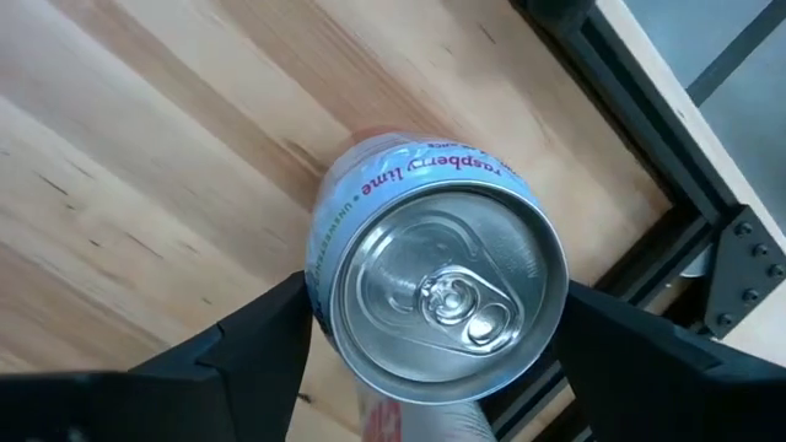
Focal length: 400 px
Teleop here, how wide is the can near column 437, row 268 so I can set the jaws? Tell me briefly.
Somewhere near 62 mm.
